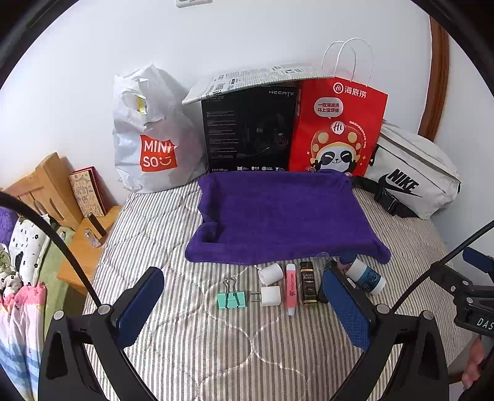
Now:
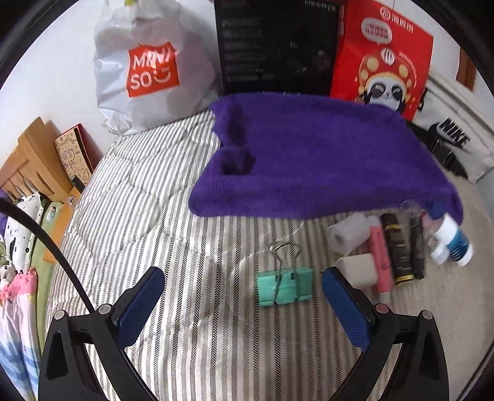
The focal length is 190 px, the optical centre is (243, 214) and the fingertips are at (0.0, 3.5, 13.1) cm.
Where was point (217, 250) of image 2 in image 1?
[199, 280]
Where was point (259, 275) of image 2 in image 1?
[218, 293]
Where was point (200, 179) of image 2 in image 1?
[191, 241]
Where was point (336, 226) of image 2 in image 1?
[262, 270]
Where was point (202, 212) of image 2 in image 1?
[192, 259]
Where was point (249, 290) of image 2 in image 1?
[214, 300]
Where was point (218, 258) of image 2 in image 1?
[200, 284]
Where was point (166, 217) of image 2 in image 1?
[171, 260]
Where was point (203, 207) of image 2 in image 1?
[193, 257]
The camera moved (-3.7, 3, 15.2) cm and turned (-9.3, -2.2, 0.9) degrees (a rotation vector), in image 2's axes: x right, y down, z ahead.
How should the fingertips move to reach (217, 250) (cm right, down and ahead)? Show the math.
Same point in image 1: (199, 280)
Lens distortion: small
Without the rotation = (199, 280) rotated by (9.3, 2.2, -0.9) degrees = (209, 247)
Disparity in x = 209 - 217 = -8 px, too small to triangulate
Depth ≈ 16.3 cm
Right of the camera = (x - centre x) * depth / focal length = (217 - 243) * 16.3 / 190 = -2.2 cm
Down from the camera = (y - centre y) * depth / focal length = (250 - 214) * 16.3 / 190 = 3.1 cm
Offset = (right, down, depth) - fingertips = (-2.2, 3.1, 16.3) - (0.0, 3.5, 13.1) = (-2.2, -0.4, 3.2) cm
Would closing now pinch that exact spot? no
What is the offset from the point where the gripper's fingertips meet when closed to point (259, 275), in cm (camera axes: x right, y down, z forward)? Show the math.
Same point in image 1: (218, 293)
Lens distortion: too large to triangulate
Depth ≈ 14.0 cm
Right of the camera ≈ 1.2 cm
Down from the camera ≈ 4.7 cm
Offset = (right, down, depth) - fingertips = (1.2, 4.7, 14.0) - (0.0, 3.5, 13.1) = (1.2, 1.2, 0.9) cm
Would closing now pinch that exact spot? maybe
